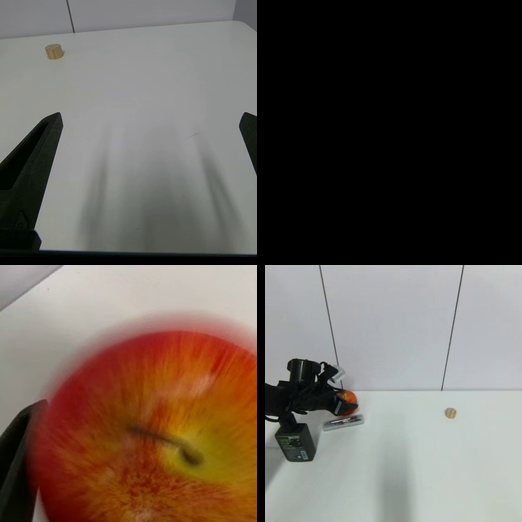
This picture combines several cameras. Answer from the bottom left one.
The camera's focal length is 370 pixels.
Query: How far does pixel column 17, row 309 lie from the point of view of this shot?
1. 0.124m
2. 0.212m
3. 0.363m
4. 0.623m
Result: 2
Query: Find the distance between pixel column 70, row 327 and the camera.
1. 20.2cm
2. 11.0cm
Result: 1
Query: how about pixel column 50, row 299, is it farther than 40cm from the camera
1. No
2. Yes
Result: 1
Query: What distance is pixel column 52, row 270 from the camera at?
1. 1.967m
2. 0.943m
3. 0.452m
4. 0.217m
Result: 4
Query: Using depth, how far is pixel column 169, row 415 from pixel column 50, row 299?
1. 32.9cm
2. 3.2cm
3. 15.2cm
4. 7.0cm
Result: 3
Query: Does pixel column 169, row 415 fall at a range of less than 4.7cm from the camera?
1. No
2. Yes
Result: 1
